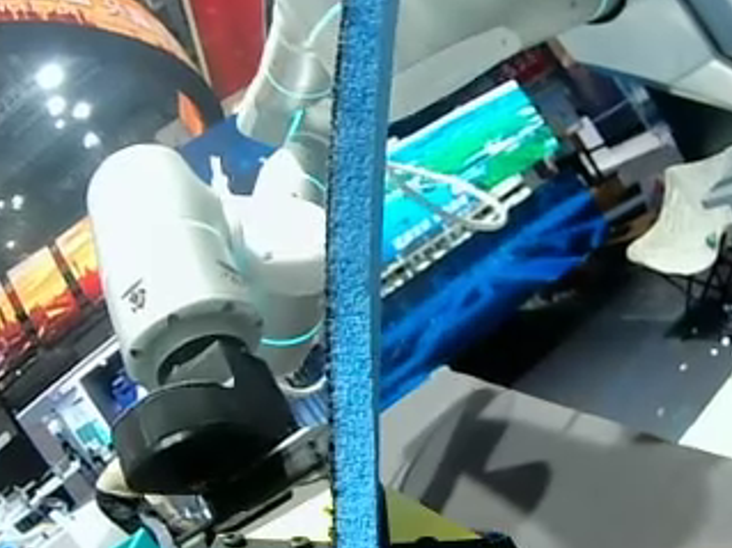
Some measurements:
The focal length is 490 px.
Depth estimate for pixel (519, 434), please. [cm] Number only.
57
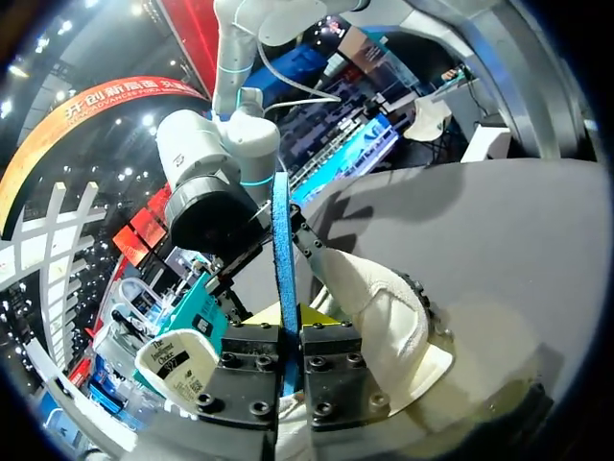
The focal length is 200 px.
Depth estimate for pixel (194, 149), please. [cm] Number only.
21
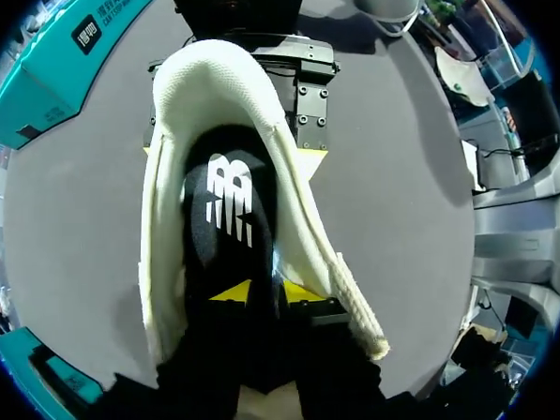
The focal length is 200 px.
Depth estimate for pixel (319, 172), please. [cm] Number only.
18
